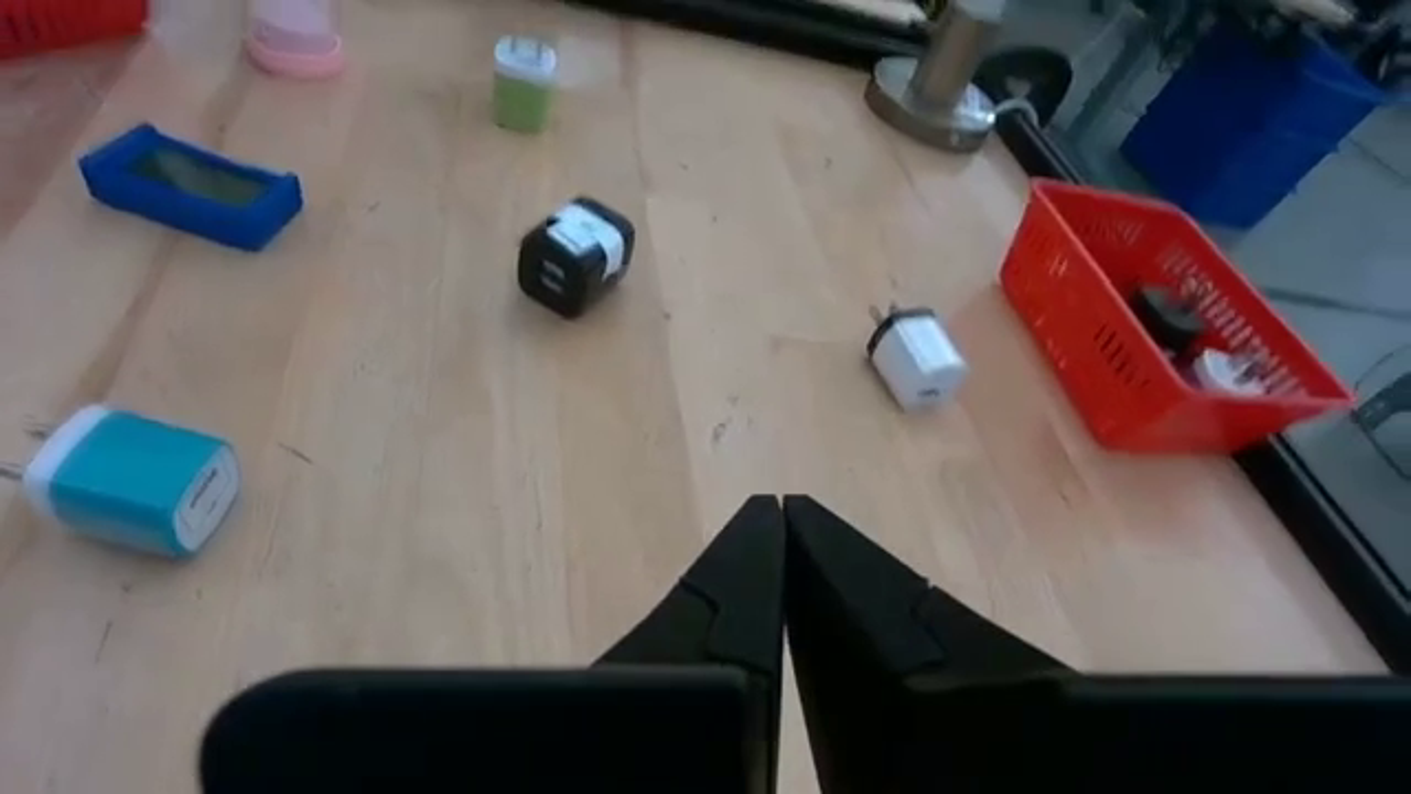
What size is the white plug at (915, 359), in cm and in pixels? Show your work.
Real span ≈ 4.6 cm
Edges: (888, 314), (942, 402)
Apparent span = √((942 − 888)² + (402 − 314)²) = 103 px
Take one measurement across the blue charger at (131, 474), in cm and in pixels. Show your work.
Real span ≈ 3.3 cm
Edges: (112, 541), (148, 419)
Apparent span = √((148 − 112)² + (541 − 419)²) = 127 px
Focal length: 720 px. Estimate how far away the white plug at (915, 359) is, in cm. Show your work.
Depth = focal length × real span / apparent span = 720 × 4.6 / 103 = 32.2 cm
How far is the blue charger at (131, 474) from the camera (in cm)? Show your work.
Depth = focal length × real span / apparent span = 720 × 3.3 / 127 = 18.7 cm
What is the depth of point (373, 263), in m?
0.29
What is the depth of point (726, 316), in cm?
32.7
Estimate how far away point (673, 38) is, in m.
0.50
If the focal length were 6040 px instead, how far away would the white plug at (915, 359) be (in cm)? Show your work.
Depth = focal length × real span / apparent span = 6040 × 4.6 / 103 = 269.7 cm
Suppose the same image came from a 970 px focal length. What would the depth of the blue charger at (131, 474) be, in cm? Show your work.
Depth = focal length × real span / apparent span = 970 × 3.3 / 127 = 25.2 cm
